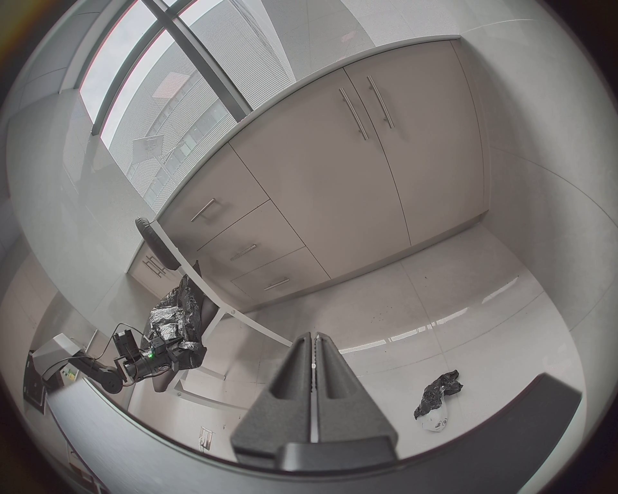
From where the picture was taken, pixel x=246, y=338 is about 904mm away.
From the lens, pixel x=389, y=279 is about 705mm away.
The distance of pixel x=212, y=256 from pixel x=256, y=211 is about 331mm.
